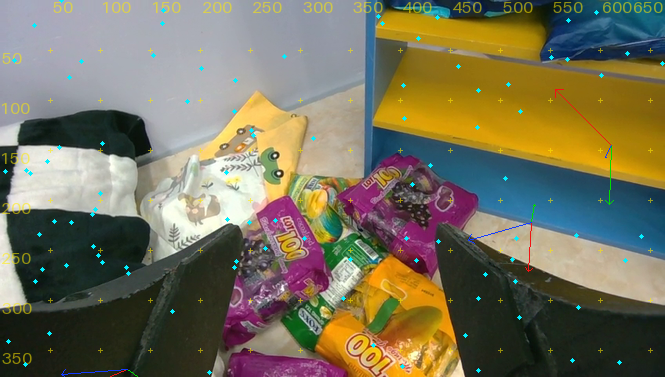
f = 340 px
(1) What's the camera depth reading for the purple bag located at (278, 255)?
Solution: The camera is 0.434m from the purple bag located at (278, 255).
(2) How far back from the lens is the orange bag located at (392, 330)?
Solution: Roughly 0.368m.
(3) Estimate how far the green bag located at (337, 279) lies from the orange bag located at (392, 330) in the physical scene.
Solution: My estimate is 0.106m.
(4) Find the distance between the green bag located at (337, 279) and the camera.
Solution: Around 0.448m.
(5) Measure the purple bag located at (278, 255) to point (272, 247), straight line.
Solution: Approximately 0.014m.
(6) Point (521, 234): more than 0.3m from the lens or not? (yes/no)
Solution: yes
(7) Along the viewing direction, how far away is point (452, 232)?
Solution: I'd say 0.129m.
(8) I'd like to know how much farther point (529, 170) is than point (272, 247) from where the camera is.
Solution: Point (529, 170) sits 0.143m further back.
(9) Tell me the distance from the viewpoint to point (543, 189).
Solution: 0.554m, roughly.
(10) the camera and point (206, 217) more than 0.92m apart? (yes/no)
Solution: no
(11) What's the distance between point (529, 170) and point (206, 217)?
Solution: About 0.544m, straight-line.
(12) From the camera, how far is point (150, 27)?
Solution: 0.536m from the camera.
